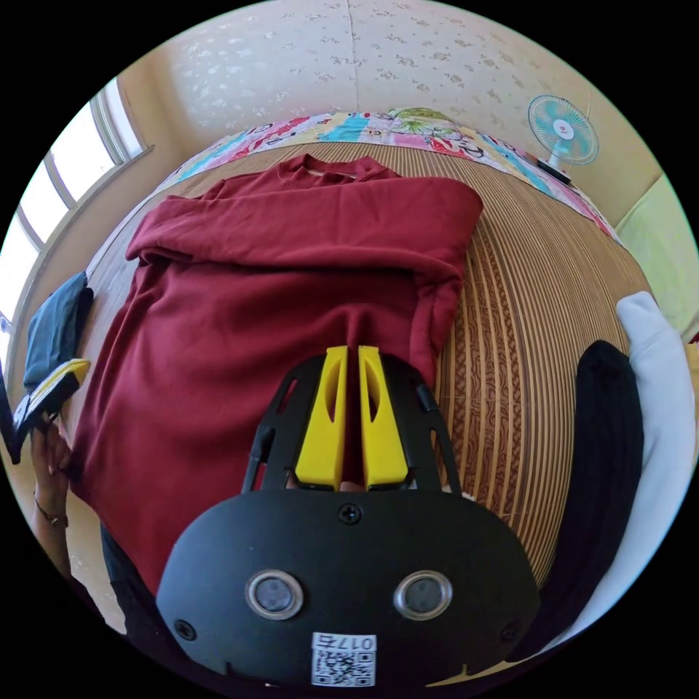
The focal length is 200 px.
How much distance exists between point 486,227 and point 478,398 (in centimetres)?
23.3

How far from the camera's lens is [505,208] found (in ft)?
0.745

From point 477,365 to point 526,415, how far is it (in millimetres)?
58

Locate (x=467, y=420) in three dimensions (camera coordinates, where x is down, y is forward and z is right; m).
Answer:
(0.045, 0.125, 0.083)

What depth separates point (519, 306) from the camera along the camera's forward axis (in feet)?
0.507

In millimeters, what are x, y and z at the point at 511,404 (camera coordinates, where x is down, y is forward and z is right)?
(36, 123, 123)

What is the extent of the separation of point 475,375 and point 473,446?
0.172ft

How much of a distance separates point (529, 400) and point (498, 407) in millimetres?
34

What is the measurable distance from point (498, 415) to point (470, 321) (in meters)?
0.080

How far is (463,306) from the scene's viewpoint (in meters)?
0.161

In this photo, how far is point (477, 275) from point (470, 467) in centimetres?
17.4

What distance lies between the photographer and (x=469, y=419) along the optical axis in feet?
0.409

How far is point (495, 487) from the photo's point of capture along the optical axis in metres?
0.102

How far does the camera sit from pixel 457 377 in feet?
0.454

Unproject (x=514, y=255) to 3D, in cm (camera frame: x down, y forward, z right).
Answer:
(-12.2, 18.1, 20.1)

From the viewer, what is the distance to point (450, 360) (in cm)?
14.5

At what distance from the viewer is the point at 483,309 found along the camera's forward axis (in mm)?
157

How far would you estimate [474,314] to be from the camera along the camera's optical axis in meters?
0.156
